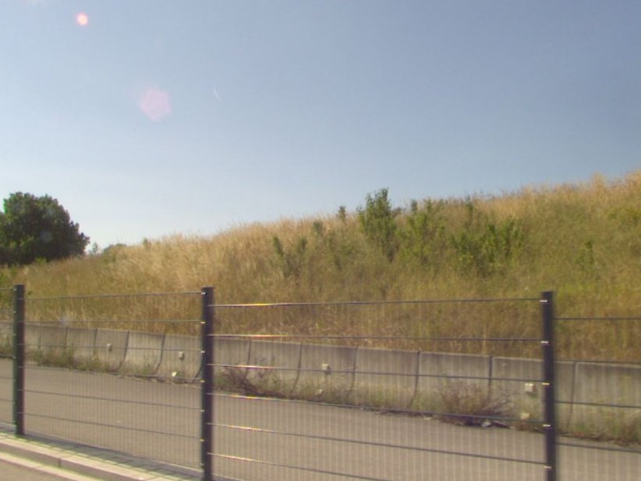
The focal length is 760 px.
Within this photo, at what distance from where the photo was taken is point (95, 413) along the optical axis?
884cm

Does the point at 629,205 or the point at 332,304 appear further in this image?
the point at 629,205

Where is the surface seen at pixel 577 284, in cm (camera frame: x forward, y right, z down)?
(1486, 496, 83)

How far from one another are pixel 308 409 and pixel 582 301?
625 centimetres

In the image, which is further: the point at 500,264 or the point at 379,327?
the point at 500,264

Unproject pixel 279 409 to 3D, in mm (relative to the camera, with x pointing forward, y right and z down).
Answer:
(9626, -525, 2077)

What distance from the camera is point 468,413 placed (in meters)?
8.83

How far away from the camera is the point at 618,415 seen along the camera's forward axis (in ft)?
26.4

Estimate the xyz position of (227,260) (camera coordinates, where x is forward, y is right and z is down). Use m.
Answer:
(22.42, -2.76, 0.58)

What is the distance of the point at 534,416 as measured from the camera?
860 centimetres

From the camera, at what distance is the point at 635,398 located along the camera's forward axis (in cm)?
808

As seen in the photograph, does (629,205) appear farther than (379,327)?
Yes

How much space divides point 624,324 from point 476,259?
186 inches

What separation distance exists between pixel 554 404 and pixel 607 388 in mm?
617

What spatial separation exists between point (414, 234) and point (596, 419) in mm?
10817

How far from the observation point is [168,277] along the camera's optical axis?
20.6 meters

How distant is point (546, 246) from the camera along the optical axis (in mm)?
15723

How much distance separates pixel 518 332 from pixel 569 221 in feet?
20.5

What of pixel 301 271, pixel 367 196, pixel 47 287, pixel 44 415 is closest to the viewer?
pixel 44 415

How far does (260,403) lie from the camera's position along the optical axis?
399 inches

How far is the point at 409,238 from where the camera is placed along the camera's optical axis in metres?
18.7

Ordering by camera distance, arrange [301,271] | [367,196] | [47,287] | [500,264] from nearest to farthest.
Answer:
[500,264] < [301,271] < [367,196] < [47,287]

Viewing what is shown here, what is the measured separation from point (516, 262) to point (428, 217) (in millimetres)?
3886
